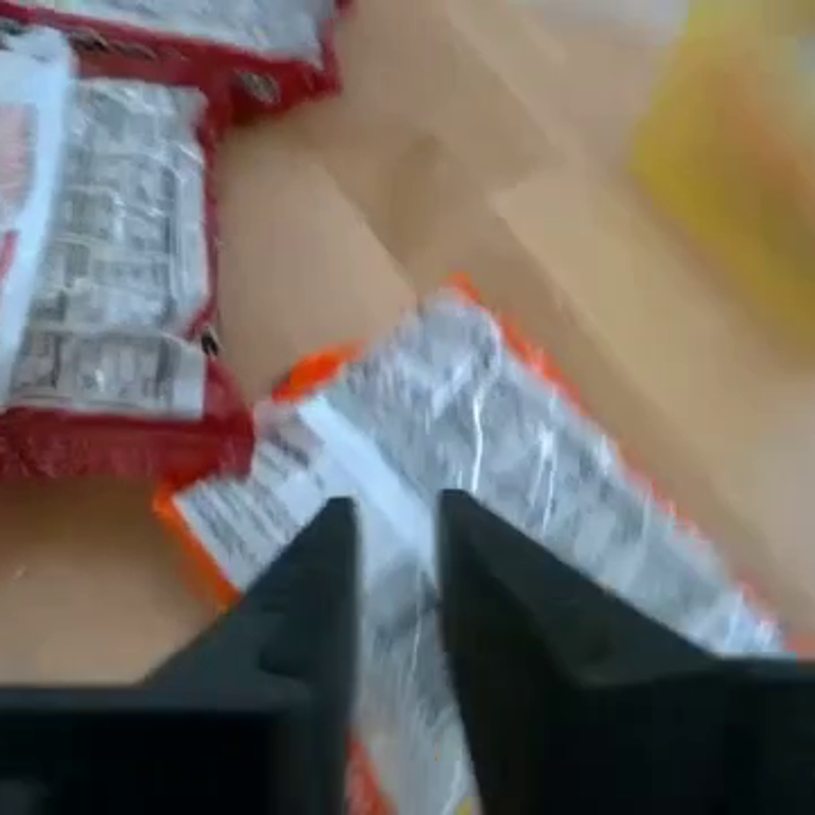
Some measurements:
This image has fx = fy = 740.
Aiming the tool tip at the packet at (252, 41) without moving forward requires 1.4 inches to the left and 3.3 inches up.
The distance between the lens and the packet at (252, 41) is 9.0 inches.
